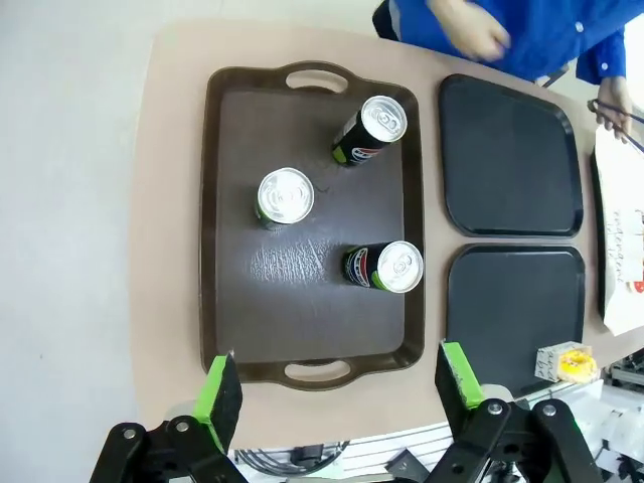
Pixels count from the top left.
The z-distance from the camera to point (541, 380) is 574 millimetres.
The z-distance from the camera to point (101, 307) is 859 millimetres.
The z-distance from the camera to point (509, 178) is 542 millimetres.
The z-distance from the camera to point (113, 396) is 855 millimetres.
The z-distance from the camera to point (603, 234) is 601 millimetres.
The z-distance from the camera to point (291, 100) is 444 millimetres.
